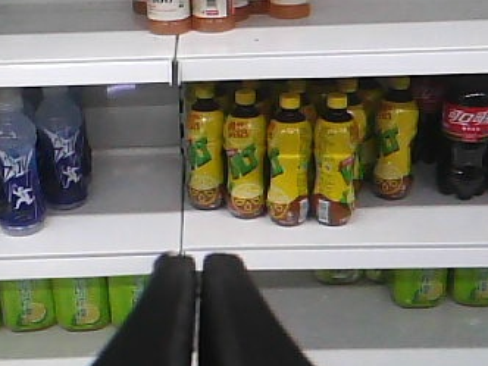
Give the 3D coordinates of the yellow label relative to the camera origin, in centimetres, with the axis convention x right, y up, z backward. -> (20.7, -3.3, -106.9)
